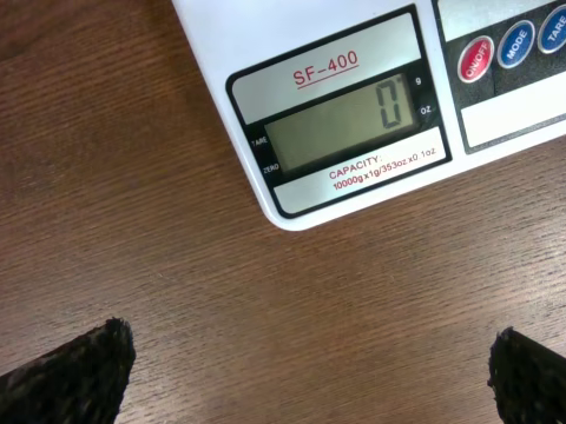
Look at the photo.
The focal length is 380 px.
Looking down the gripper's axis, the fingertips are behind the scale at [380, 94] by 0.070 m.
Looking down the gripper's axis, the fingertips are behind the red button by 0.073 m.
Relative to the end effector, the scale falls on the right.
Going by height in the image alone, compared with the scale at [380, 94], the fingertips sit lower.
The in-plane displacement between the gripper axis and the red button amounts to 0.056 m right and 0.063 m up.
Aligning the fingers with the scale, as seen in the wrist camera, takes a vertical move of 0.050 m up.
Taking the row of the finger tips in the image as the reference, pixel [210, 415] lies below it.
